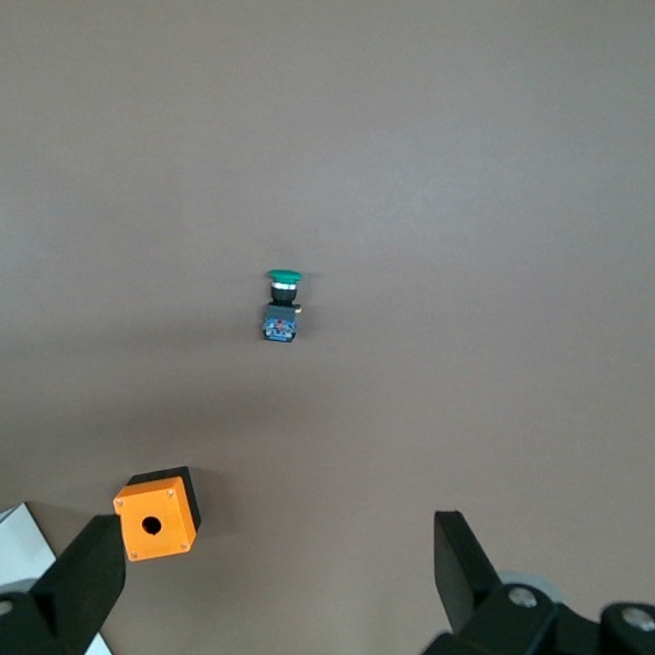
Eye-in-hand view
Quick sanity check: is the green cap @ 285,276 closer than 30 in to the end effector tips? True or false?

true

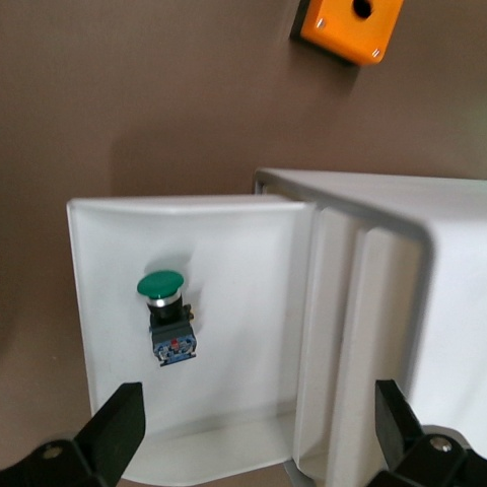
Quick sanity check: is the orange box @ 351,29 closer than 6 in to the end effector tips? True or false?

false

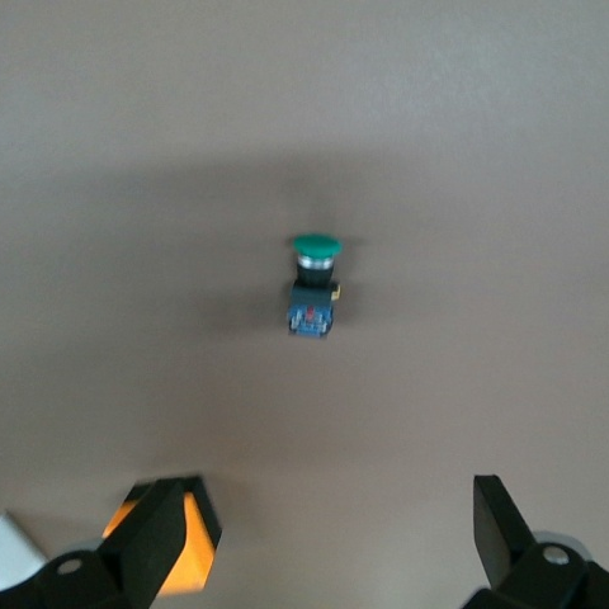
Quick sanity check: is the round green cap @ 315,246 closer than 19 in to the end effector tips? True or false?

true

